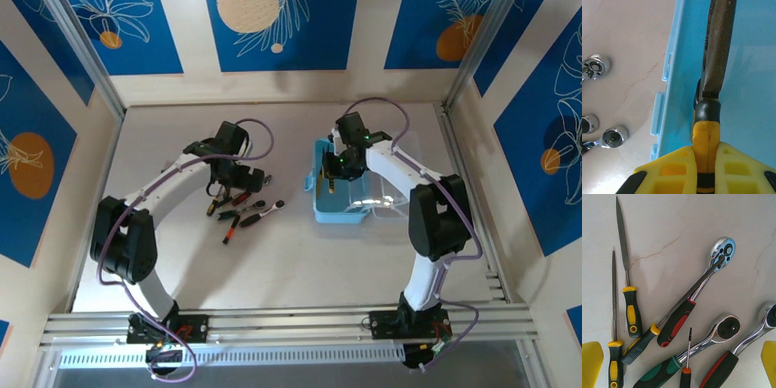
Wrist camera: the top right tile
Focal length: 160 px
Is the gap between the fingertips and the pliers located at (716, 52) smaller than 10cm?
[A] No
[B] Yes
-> [B]
